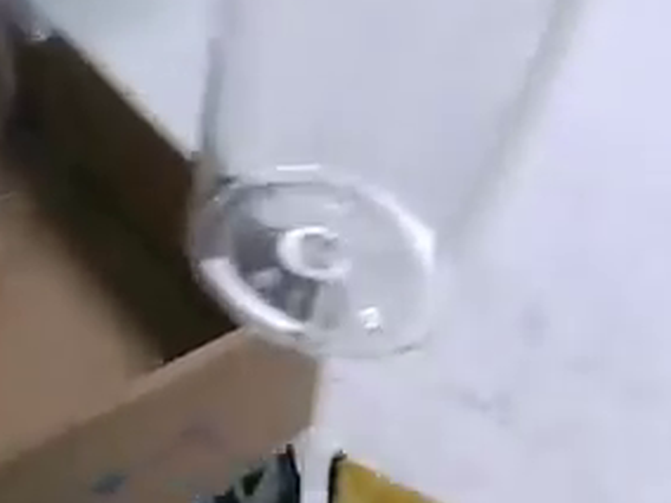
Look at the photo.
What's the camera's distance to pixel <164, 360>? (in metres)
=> 0.307 m
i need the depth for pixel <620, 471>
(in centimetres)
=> 28.4 cm
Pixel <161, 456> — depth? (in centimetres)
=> 24.7 cm
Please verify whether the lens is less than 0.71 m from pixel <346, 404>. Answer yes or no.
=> Yes
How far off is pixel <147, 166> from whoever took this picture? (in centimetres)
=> 29.5 cm
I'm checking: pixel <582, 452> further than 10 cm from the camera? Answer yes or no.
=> Yes
